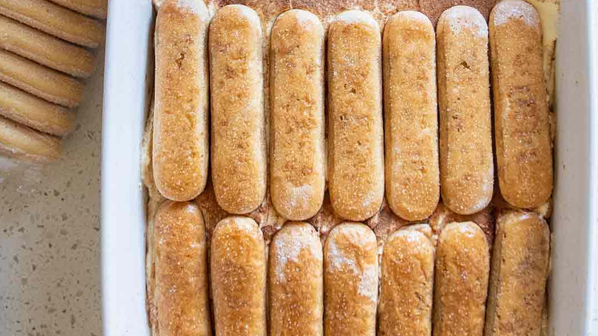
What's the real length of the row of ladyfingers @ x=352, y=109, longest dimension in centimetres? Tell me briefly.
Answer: It's 19.8 centimetres long.
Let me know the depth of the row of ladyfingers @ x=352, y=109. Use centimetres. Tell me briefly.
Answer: Around 64.0 centimetres.
